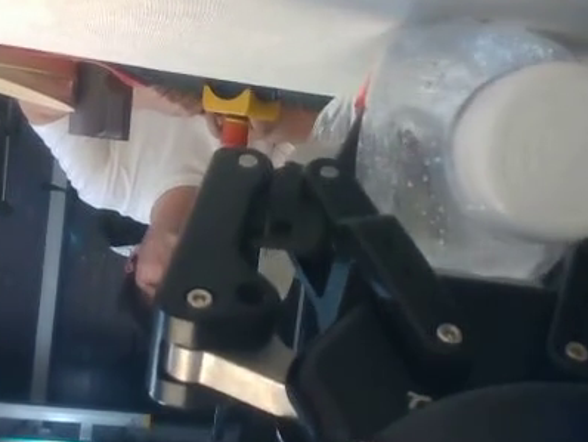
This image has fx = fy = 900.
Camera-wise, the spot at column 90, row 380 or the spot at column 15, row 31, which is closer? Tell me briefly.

The spot at column 15, row 31 is nearer the lens.

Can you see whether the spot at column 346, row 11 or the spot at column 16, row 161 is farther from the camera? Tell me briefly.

Farther: the spot at column 16, row 161

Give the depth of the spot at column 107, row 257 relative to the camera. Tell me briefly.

I'd say 441cm.

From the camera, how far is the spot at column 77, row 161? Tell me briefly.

Around 178cm.

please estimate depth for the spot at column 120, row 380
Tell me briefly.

Somewhere near 455cm.

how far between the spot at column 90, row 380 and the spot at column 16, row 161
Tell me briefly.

It comes to 114cm.

